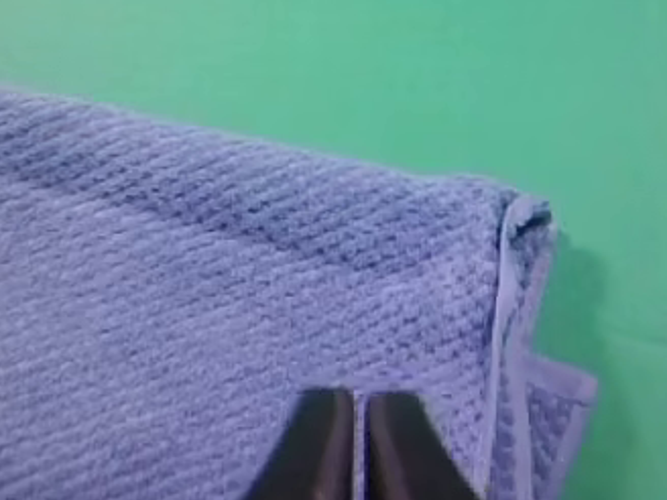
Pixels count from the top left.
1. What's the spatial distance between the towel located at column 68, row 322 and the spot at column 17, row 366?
approx 28 mm
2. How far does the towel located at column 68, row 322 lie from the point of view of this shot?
I'd say 457 mm.
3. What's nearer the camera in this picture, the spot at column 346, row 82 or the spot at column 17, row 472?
The spot at column 17, row 472 sits closer.
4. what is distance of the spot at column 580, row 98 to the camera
It's about 480 mm away.
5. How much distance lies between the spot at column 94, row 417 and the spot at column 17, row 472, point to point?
My estimate is 38 mm.
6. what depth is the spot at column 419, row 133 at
Depth: 486 mm.
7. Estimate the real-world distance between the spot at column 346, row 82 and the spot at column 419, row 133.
Looks like 47 mm.
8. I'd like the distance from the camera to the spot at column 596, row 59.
Depth: 485 mm.
